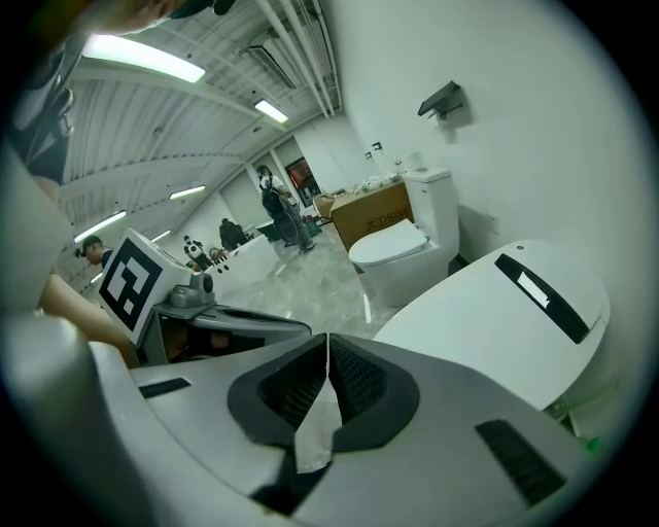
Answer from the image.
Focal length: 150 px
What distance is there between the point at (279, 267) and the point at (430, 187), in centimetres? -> 243.2 cm
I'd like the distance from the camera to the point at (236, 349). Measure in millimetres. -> 98 mm
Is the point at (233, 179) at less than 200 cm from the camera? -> no
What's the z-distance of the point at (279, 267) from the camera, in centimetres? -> 256.8 cm
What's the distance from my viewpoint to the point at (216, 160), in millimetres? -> 2963 mm
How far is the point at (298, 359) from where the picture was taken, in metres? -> 0.070 m
